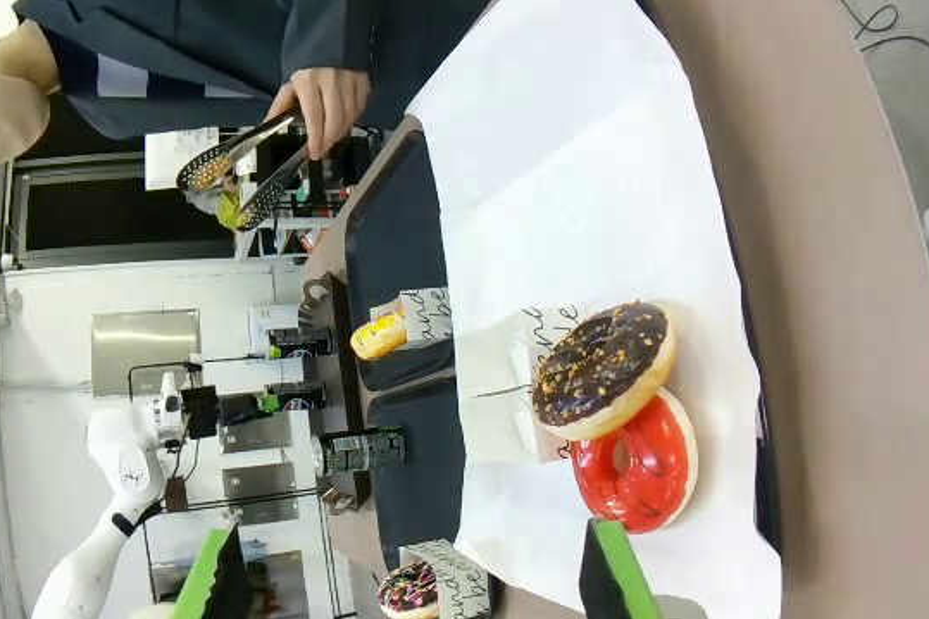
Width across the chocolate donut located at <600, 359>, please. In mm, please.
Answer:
Approximately 92 mm
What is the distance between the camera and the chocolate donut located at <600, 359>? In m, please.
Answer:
Approximately 0.321 m
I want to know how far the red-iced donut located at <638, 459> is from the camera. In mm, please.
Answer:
Approximately 326 mm
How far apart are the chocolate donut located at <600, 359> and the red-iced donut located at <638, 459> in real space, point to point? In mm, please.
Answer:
Approximately 61 mm
